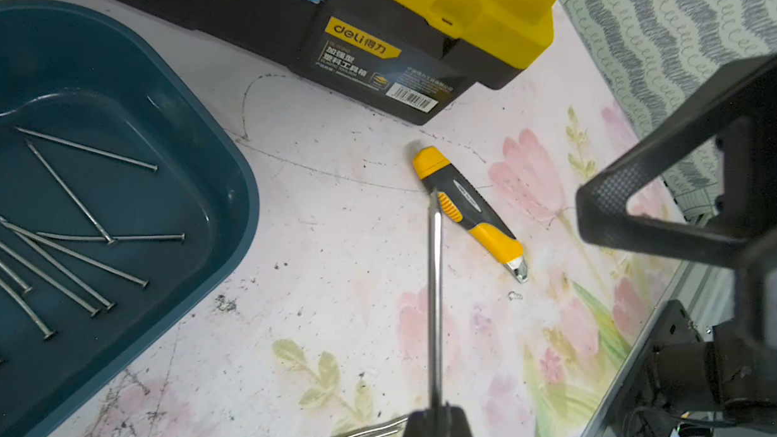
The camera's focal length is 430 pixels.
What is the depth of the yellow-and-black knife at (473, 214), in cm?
41.6
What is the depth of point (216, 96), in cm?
31.3
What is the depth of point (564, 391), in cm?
40.5
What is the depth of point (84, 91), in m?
0.261
